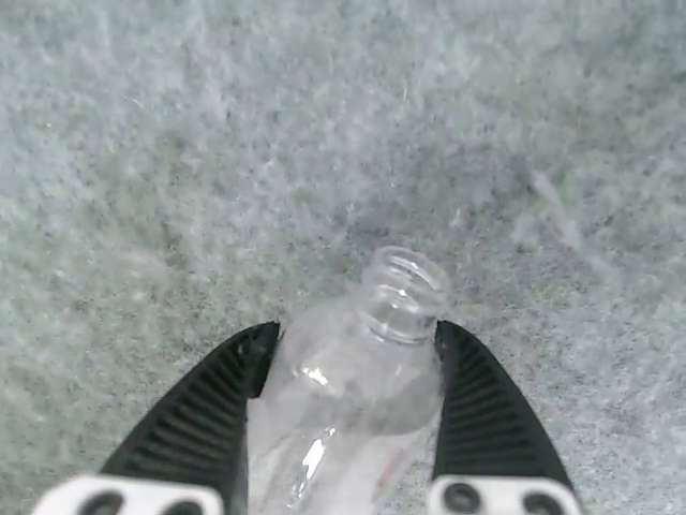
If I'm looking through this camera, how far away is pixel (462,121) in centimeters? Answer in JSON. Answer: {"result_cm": 13.6}
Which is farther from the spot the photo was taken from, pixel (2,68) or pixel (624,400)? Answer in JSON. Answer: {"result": "pixel (624,400)"}
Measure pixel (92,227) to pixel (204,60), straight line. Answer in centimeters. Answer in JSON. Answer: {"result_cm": 6.0}
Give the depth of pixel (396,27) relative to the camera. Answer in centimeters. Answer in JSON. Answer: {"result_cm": 12.7}
